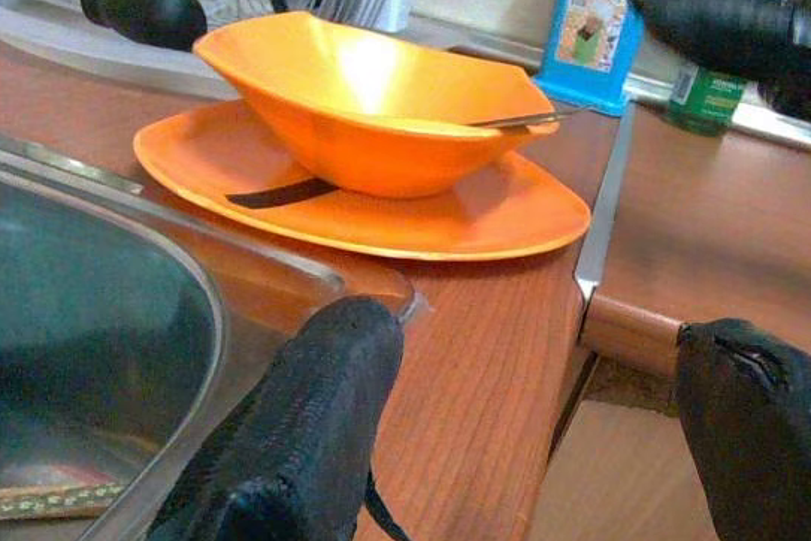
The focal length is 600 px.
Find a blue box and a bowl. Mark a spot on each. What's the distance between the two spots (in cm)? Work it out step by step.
Blue box: at (598, 27), depth ≈ 61.8 cm
Bowl: at (402, 145), depth ≈ 26.1 cm
Difference across the image ≈ 26.1 cm
Depth difference = 61.8 − 26.1 = 35.7 cm
Distance = √(difference across the image² + depth difference²) = √(26.1² + 35.7²) = 44.2 cm
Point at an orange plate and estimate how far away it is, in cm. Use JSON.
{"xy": [508, 212], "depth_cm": 33.9}
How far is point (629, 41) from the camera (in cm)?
61.5
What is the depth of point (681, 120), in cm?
66.4
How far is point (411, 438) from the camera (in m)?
0.20
